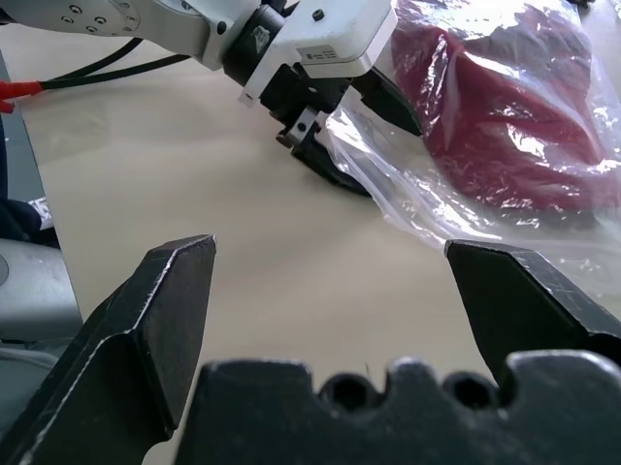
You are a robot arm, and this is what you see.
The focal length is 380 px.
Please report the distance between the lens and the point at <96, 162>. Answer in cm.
Around 23.8 cm
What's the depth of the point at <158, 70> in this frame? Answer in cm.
Around 28.6 cm
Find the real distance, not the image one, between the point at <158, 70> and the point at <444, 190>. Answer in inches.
Around 8.9 in
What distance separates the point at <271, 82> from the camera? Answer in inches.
Around 8.3 in
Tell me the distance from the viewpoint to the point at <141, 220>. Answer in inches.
Around 8.6 in
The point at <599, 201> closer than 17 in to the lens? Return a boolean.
True
